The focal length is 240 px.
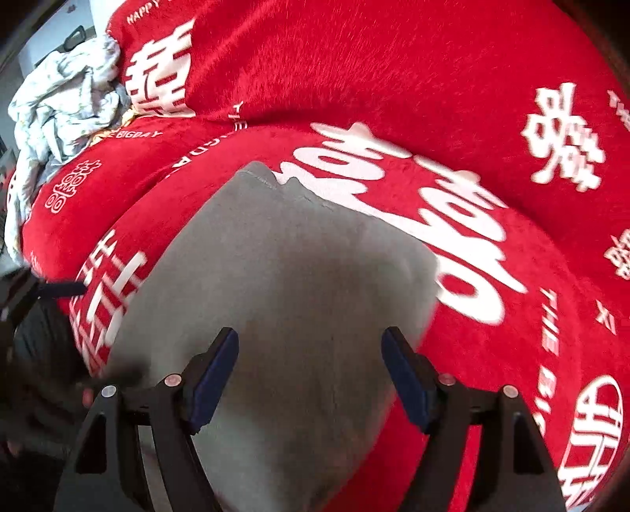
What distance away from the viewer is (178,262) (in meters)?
0.17

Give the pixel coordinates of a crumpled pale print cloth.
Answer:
(63, 99)

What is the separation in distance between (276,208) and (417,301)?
146mm

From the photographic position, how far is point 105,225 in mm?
293

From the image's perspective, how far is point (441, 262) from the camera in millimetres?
229

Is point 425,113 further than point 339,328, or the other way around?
point 425,113

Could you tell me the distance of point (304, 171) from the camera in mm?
315

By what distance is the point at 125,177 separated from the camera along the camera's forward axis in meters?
0.35

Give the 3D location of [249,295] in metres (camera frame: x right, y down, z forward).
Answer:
(-0.041, 0.019, 0.161)

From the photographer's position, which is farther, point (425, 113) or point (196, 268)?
point (425, 113)

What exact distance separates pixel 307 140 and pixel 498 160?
319mm

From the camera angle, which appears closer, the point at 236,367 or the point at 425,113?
the point at 236,367

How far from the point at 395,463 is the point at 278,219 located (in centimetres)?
22.7

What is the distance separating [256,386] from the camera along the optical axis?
0.419 ft

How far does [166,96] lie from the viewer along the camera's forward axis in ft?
1.39

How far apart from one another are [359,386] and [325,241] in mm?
113

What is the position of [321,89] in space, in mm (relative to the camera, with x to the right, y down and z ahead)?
(19, -278, 302)

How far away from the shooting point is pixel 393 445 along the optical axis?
14.1 centimetres

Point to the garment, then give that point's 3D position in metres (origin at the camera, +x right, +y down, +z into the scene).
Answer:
(284, 284), at (-0.018, 0.011, 0.167)
